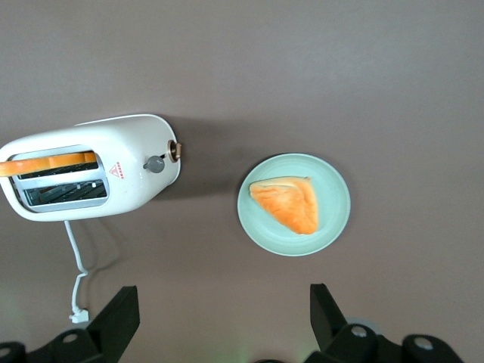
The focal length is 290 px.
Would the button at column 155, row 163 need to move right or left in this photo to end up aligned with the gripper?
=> Right
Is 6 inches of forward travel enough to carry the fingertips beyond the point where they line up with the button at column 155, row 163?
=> No
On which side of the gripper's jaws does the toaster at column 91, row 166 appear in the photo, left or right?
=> Left
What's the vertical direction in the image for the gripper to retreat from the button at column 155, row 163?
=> Down
